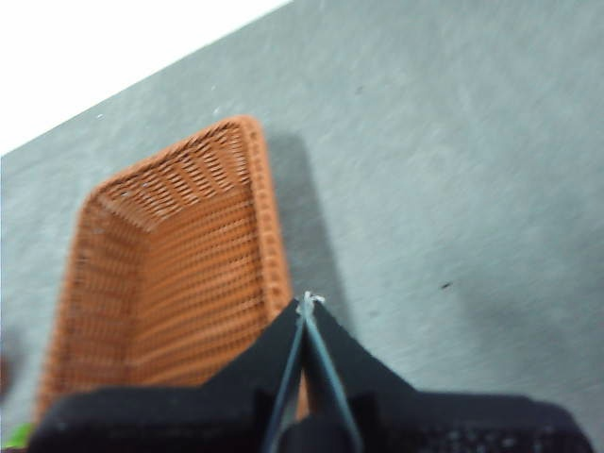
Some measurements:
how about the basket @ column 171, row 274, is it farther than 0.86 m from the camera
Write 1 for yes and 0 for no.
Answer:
0
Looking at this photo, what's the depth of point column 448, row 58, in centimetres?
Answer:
That's 41.9 cm.
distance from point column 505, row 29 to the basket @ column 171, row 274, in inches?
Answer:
approx 15.3 in
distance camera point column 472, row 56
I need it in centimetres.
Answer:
Looks like 40.8 cm.
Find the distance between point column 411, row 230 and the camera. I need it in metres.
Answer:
Estimated at 0.323 m.
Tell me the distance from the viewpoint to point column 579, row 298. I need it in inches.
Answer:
Depth: 9.9 in.
